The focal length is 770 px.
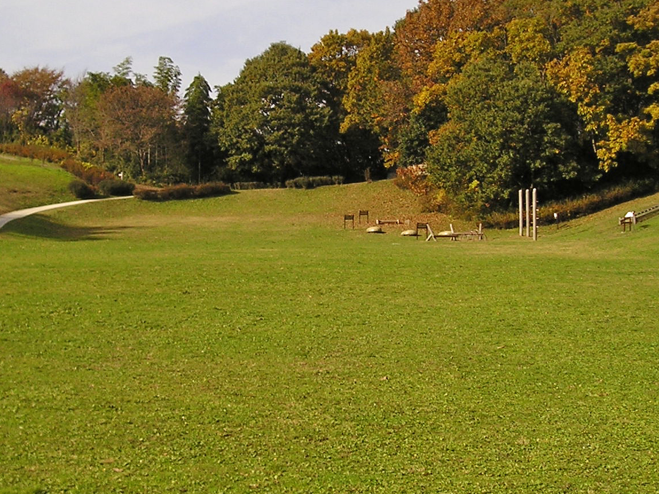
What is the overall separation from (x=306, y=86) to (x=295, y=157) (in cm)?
648

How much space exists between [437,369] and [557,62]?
134ft

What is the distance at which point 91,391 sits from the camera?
11.0 meters

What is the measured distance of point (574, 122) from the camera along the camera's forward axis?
47.5m

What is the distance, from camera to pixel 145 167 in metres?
70.4

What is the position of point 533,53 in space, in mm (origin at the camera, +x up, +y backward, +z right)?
(12875, -50433, 13569)

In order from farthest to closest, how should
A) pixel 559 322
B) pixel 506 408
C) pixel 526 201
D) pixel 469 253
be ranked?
pixel 526 201, pixel 469 253, pixel 559 322, pixel 506 408

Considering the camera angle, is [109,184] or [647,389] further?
[109,184]

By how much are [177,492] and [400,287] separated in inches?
506

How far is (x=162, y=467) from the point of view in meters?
8.28

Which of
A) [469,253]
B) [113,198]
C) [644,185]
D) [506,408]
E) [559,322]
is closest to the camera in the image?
[506,408]

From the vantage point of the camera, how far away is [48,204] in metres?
53.5

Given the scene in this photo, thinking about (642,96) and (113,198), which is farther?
(113,198)

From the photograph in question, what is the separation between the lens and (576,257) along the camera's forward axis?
2685 centimetres

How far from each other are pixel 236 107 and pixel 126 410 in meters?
62.4

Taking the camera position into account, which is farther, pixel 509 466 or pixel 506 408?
pixel 506 408

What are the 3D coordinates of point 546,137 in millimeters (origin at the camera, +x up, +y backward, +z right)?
(6402, -44326, 12617)

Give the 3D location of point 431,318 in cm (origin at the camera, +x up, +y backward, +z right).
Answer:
(-149, -1628, 214)

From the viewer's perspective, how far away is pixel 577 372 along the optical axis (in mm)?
12182

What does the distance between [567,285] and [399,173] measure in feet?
133

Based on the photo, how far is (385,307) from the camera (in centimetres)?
1751

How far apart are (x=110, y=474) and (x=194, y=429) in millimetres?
1596

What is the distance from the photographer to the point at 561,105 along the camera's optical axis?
153ft
